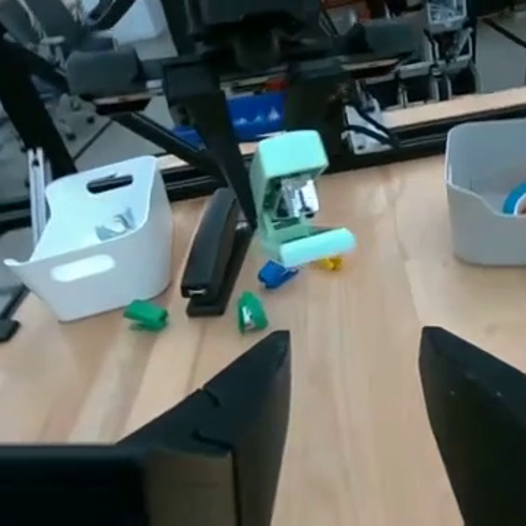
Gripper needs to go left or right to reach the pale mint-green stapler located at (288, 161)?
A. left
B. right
A
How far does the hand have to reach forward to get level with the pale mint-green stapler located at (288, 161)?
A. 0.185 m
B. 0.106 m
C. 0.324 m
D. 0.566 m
B
